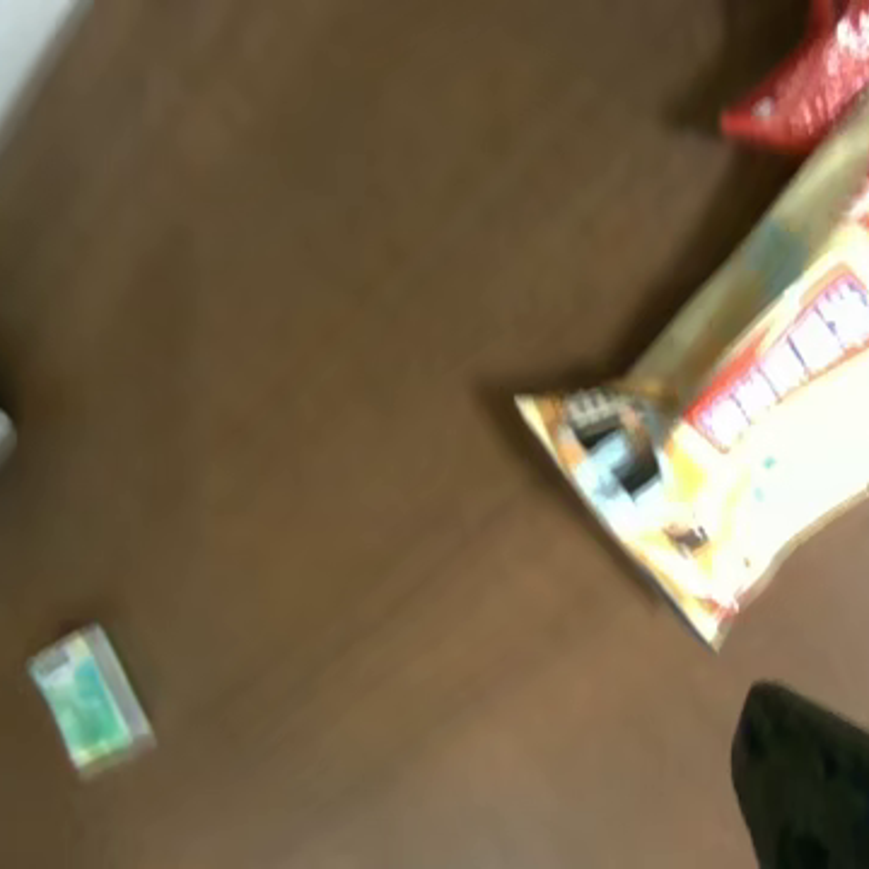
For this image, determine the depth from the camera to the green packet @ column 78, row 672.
Its depth is about 526 mm.

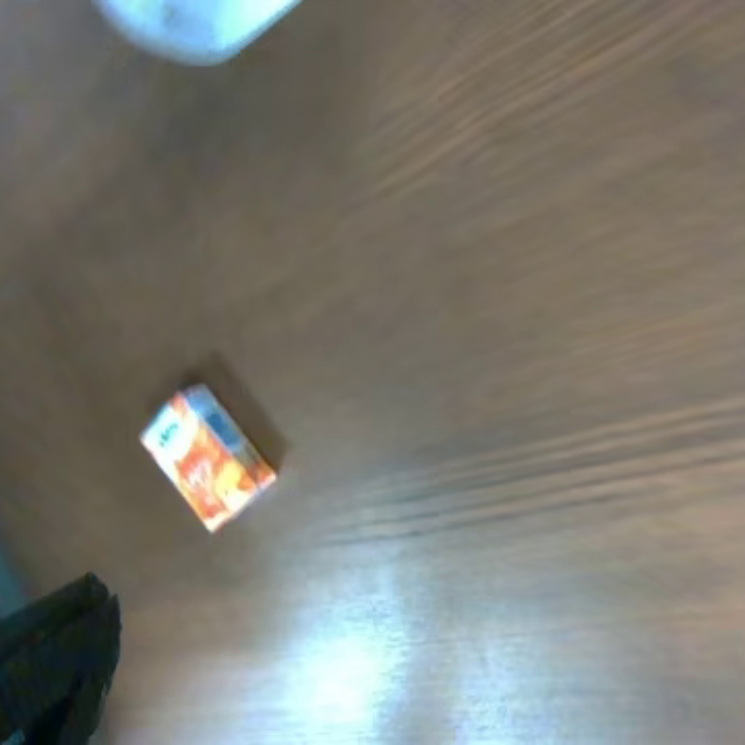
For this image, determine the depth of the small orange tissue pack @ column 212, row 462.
Its depth is about 405 mm.

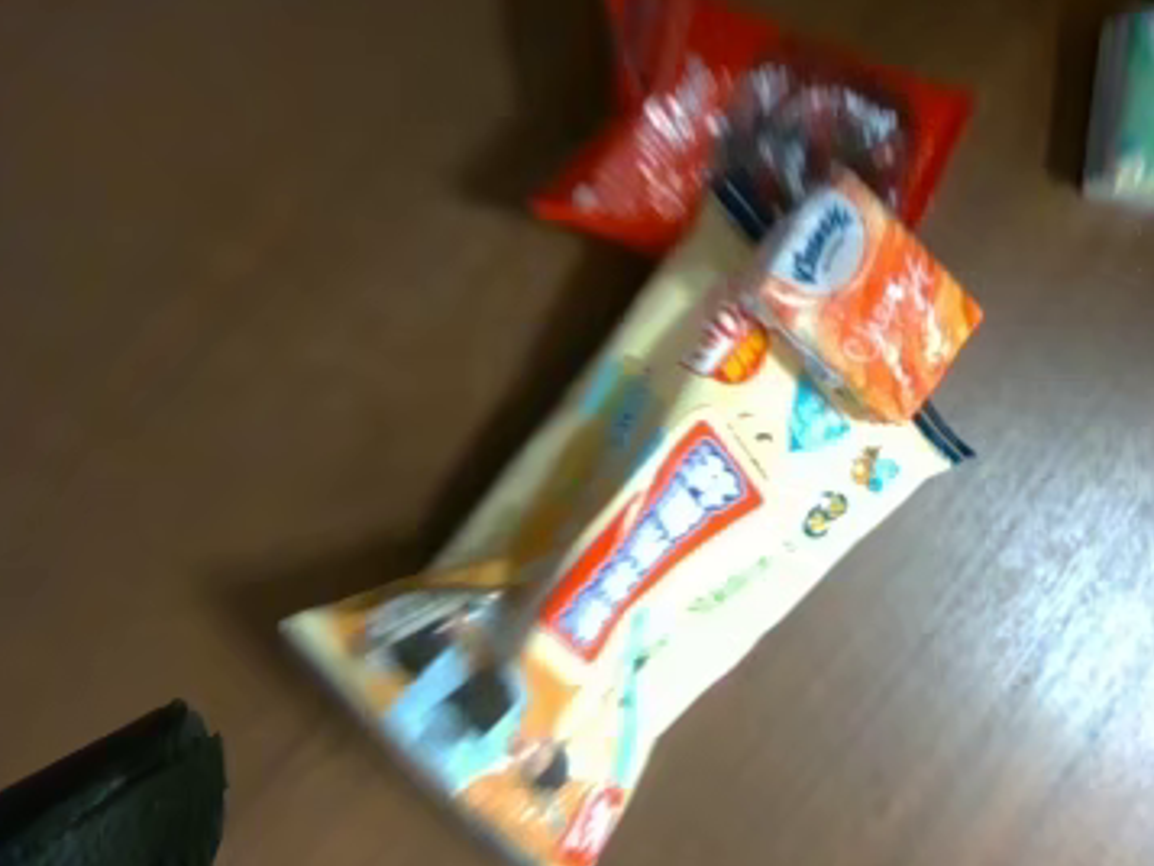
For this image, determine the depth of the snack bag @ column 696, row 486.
Its depth is about 351 mm.

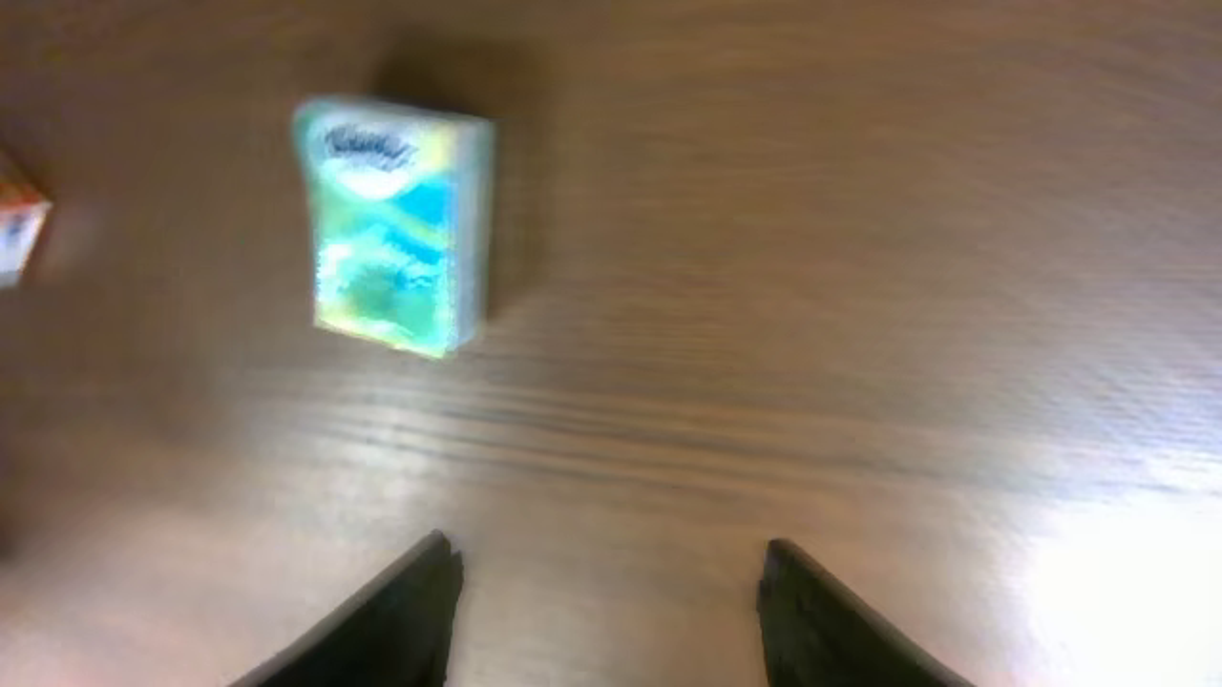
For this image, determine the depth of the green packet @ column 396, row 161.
Its depth is about 176 mm.

